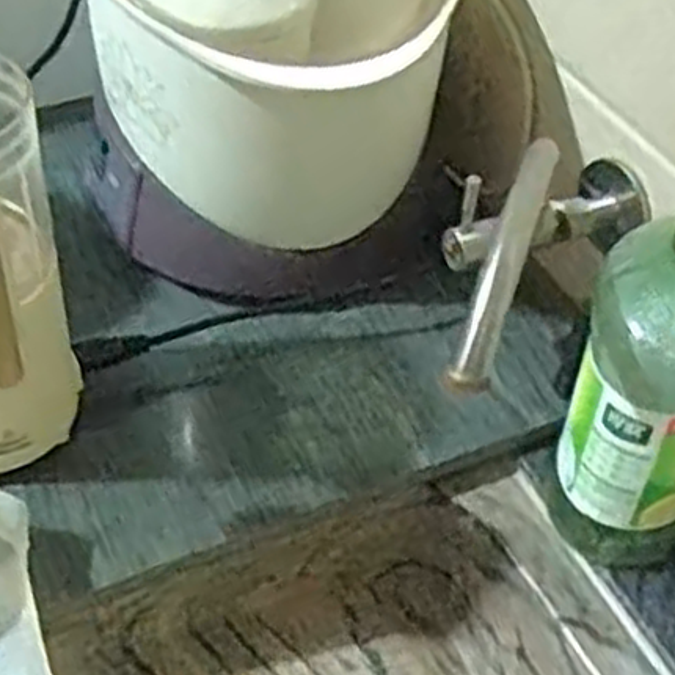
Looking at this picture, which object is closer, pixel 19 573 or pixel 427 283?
pixel 19 573

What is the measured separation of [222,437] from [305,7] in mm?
272

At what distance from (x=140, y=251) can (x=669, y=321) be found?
0.370 m

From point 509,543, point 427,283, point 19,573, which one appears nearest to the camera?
point 19,573

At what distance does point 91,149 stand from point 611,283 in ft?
1.351

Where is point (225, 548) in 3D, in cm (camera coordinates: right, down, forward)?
(-6.7, 12.7, 66.3)

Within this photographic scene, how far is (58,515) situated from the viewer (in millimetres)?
653

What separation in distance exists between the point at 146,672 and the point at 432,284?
0.318 metres

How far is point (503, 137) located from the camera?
30.16 inches

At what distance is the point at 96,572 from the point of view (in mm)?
637

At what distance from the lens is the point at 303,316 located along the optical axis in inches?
30.15

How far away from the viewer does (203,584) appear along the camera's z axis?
0.668m

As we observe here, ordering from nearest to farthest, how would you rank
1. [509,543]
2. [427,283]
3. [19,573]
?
[19,573] → [509,543] → [427,283]

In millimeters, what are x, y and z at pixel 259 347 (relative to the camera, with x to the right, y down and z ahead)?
(-52, 7, 741)

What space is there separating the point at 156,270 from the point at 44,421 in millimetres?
167

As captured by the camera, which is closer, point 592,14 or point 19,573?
point 19,573

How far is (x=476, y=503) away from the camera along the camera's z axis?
704 mm

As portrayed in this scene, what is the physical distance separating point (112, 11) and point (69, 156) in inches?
6.60

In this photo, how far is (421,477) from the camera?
69.6 centimetres

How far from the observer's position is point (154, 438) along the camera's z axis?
692 millimetres

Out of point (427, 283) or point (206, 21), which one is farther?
point (427, 283)

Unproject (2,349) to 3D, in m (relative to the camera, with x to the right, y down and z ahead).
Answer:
(-0.159, 0.005, 0.523)

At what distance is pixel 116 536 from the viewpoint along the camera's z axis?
2.132 feet
